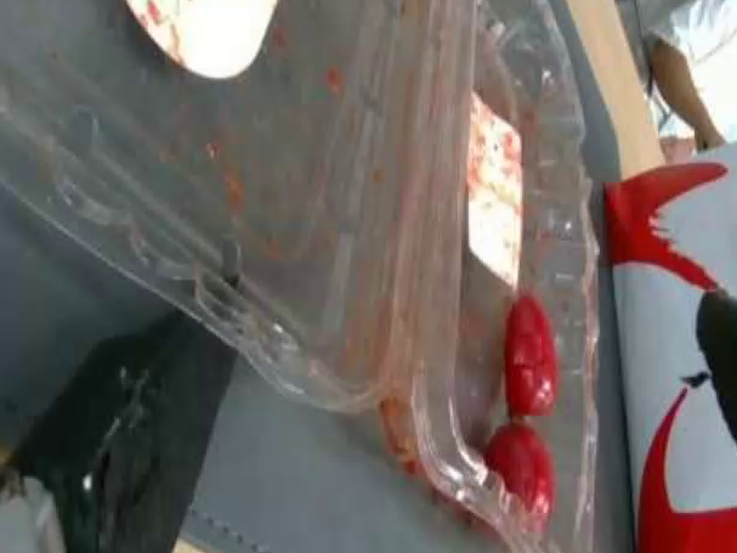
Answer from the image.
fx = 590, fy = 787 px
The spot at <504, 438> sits 174 mm from the camera.
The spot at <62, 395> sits 83 mm from the camera.
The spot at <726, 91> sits 1859 mm from the camera.
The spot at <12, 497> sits 70 mm from the camera.
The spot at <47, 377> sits 95 mm from the camera.
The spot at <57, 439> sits 77 mm from the camera.
